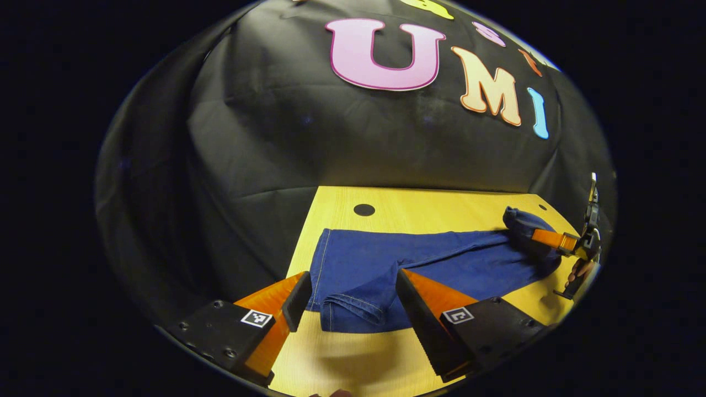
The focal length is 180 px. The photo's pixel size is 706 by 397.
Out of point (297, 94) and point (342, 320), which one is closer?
point (342, 320)

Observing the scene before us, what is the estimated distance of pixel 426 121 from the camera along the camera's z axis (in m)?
0.409

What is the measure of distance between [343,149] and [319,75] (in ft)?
0.815

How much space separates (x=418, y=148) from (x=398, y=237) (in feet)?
0.980

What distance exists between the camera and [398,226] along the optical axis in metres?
0.398

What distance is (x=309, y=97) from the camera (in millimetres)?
368

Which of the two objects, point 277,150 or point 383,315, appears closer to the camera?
point 383,315

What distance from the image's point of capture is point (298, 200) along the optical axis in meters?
0.569

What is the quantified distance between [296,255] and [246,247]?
479mm

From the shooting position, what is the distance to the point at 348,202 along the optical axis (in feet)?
1.594

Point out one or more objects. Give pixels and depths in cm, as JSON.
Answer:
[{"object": "yellow wooden table", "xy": [429, 207], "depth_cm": 47.1}, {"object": "black cloth wall", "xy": [359, 143], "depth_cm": 45.9}]

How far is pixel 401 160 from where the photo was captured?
49.3cm

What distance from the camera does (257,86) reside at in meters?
0.320

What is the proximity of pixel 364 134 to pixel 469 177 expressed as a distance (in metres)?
0.406

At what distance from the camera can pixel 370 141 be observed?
1.499 feet

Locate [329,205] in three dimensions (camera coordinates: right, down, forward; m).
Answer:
(-0.062, 0.010, 0.467)

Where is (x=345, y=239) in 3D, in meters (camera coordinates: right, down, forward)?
(-0.015, 0.086, 0.346)
